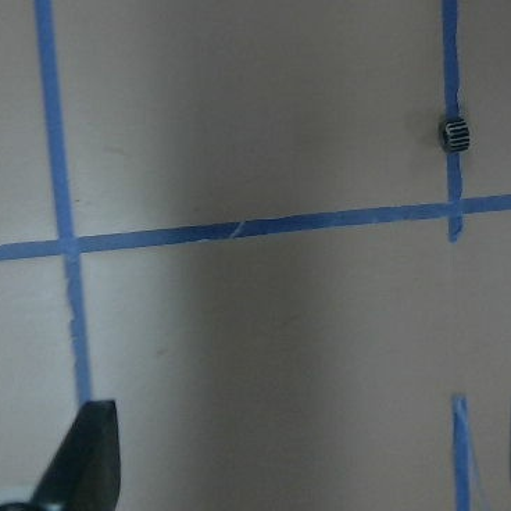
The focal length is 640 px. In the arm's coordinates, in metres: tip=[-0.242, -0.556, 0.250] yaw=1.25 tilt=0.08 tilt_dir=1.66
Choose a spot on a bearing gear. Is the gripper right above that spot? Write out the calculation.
Bearing gear: pixel (453, 133)
Spot straight below the gripper: (254, 240)
Error right in the picture ≈ 0.124 m
Error up in the picture ≈ 0.064 m
Picture right, in the arm's axes = (cos(yaw), sin(yaw)) = (cos(1.25), sin(1.25)) = (0.315, 0.949)
Picture up, in the arm's axes = (-sin(yaw), cos(yaw)) = (-0.949, 0.315)
Move = error right × picture right + error up × picture up = 0.124 × (0.315, 0.949) + 0.064 × (-0.949, 0.315) = (-0.022, 0.138) m
Goal = tip + move = (-0.242, -0.556) + (-0.022, 0.138) = (-0.264, -0.418) m
Distance to move = √((-0.022)² + 0.138²) = 0.140 m
Lined up (within 0.02 m)? 0.140 ≥ 0.02, so no
